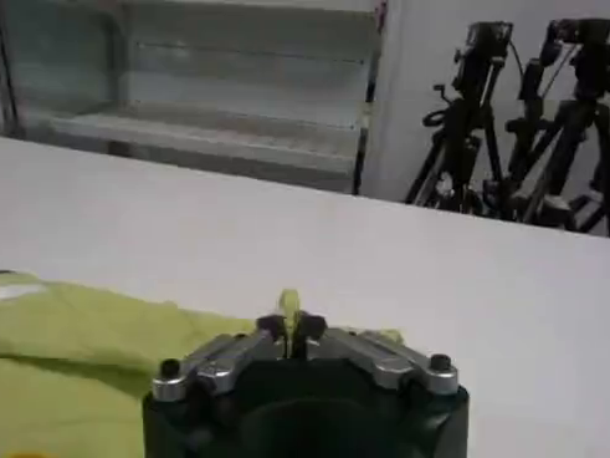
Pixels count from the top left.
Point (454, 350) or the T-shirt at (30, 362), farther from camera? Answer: point (454, 350)
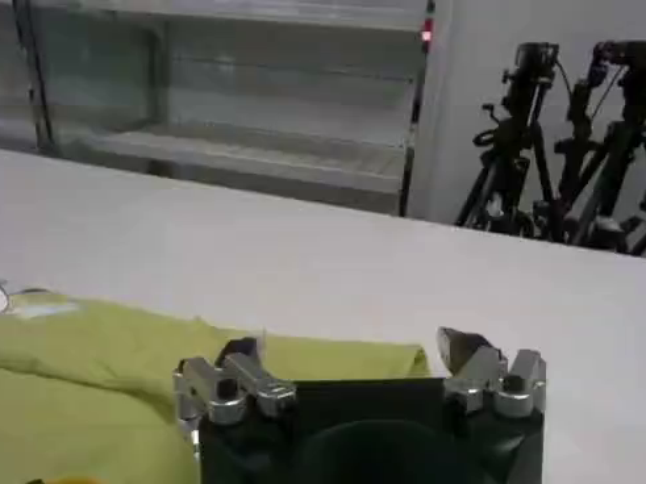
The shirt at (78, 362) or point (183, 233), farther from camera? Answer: point (183, 233)
